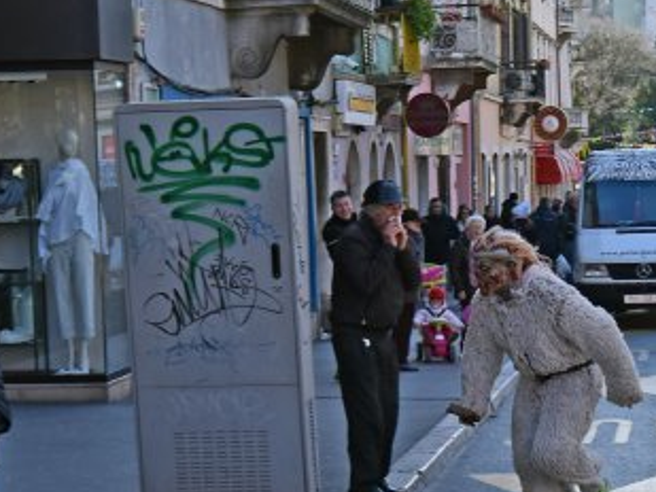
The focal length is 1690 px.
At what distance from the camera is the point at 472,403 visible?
8505 mm

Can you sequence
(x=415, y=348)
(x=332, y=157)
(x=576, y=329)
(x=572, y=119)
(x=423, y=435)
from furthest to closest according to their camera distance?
(x=572, y=119) → (x=332, y=157) → (x=415, y=348) → (x=423, y=435) → (x=576, y=329)

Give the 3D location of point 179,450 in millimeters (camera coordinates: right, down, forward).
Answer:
(-771, 1064, 8800)

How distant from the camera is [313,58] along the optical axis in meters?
20.8

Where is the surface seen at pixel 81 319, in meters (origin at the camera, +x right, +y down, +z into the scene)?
(-2.14, 0.64, 14.76)

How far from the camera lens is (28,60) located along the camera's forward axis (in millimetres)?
14307

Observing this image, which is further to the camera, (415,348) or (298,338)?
(415,348)

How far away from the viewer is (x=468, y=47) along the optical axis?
32.5m

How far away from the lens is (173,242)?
8.78 meters

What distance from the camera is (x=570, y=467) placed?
8.32 meters

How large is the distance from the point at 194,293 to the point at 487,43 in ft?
83.6

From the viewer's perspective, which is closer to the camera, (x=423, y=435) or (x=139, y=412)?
(x=139, y=412)

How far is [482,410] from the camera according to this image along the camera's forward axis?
852 centimetres

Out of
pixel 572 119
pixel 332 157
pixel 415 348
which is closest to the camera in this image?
pixel 415 348

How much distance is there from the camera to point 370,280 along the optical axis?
9.47m

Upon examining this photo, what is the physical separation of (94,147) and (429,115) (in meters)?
11.0

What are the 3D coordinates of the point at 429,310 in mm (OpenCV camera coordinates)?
(1093, 694, 18108)

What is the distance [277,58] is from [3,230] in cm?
643

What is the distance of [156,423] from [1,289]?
6413 millimetres

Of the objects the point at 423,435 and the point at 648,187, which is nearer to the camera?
the point at 423,435

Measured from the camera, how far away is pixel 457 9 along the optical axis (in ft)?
113

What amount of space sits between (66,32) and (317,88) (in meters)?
8.24

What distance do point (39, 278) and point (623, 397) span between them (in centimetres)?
771
